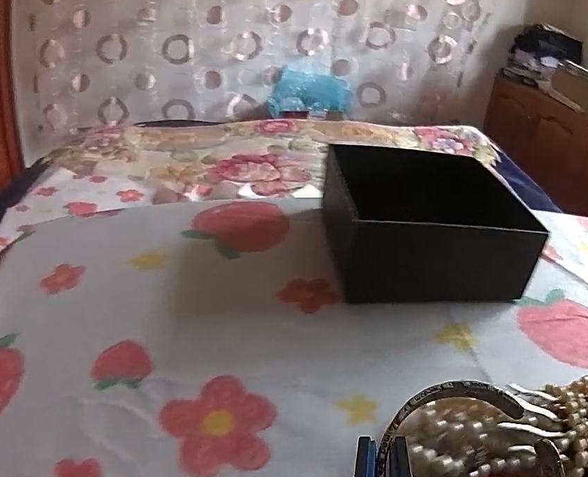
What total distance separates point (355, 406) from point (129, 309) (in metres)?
0.15

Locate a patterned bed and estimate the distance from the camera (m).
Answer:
(216, 154), 1.238 m

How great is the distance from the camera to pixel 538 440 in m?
0.15

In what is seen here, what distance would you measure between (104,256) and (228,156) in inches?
38.00

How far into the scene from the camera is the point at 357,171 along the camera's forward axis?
337 millimetres

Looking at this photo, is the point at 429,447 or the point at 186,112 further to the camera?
the point at 186,112

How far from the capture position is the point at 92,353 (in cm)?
21.7

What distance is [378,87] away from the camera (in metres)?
2.07

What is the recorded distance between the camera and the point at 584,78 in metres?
1.44

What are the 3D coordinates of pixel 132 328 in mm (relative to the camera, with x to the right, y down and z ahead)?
(-96, 47, 235)

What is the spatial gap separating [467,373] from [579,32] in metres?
2.40

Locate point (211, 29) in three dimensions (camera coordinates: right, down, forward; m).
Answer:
(-0.424, -0.996, 1.837)

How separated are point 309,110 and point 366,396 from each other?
1.88 metres

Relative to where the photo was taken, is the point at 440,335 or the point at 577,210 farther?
the point at 577,210

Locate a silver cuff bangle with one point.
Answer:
(468, 389)

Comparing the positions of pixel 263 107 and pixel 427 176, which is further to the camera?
pixel 263 107

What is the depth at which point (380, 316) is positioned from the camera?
0.25 metres

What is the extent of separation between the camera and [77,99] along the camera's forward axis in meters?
1.87

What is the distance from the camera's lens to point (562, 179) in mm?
1619
